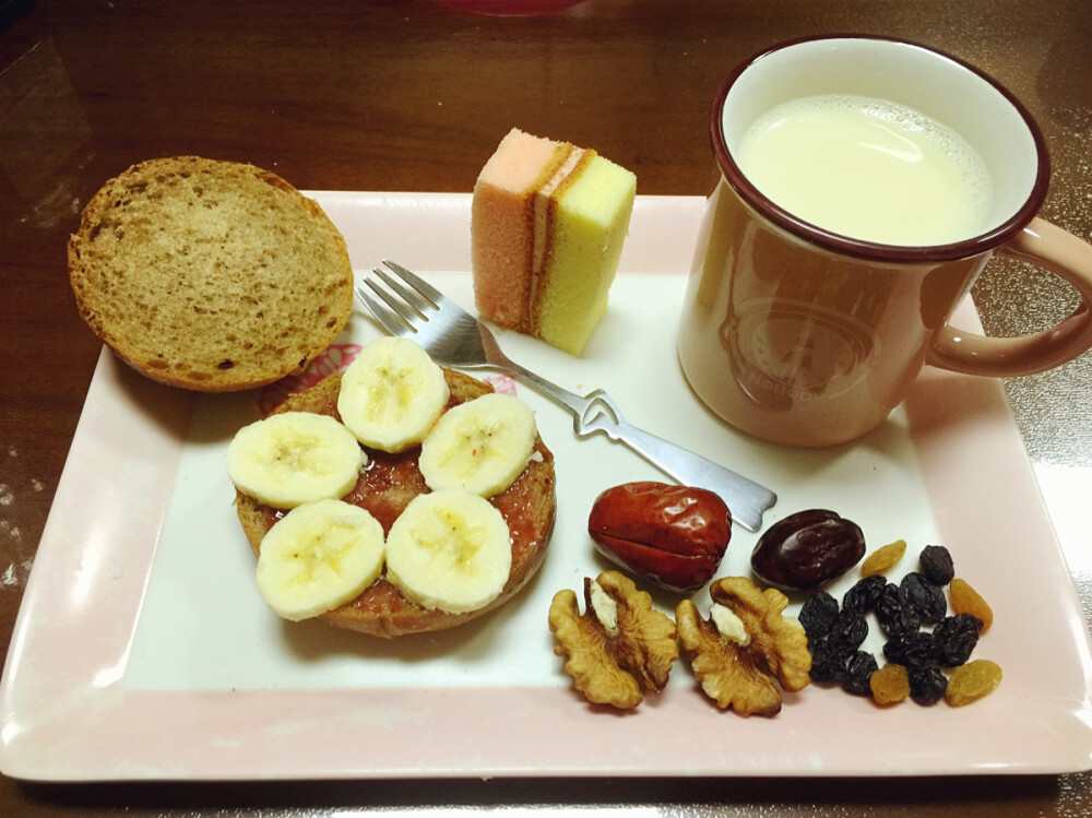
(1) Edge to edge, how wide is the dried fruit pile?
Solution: Something like 5.1cm.
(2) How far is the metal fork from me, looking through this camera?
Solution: I'd say 33.0cm.
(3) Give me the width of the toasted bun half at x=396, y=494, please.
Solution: 8.2cm, roughly.
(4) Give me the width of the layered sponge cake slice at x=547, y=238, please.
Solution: The layered sponge cake slice at x=547, y=238: about 4.4cm.
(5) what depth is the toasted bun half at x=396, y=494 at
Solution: It's roughly 29.5cm from the lens.
